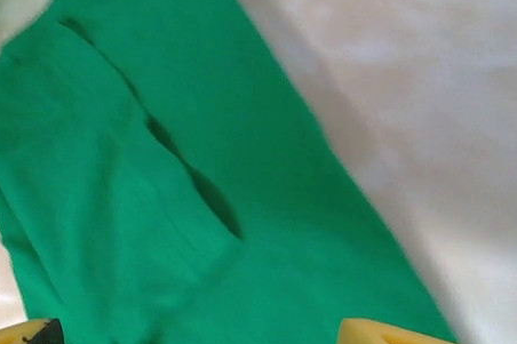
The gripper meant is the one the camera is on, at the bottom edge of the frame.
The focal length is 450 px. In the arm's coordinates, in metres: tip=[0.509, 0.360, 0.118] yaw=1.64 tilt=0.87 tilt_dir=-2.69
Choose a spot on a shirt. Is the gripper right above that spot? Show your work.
Shirt: at (175, 180)
Spot straight below the gripper: (292, 336)
Error right in the image ~ -0.048 m
Error up in the image ~ 0.068 m
Image right, in the arm's axes = (cos(yaw), sin(yaw)) = (cos(1.64), sin(1.64)) = (-0.069, 0.998)
Image up, in the arm's axes = (-sin(yaw), cos(yaw)) = (-0.998, -0.069)
Move = error right * image right + error up * image up = -0.048 * (-0.069, 0.998) + 0.068 * (-0.998, -0.069) = (-0.065, -0.053) m
Target = tip + move = (0.509, 0.360) + (-0.065, -0.053) = (0.444, 0.307) m
Length of the move = sqrt((-0.065)**2 + (-0.053)**2) = 0.084 m
Lined up (within 0.02 m)? 0.084 >= 0.02, so no
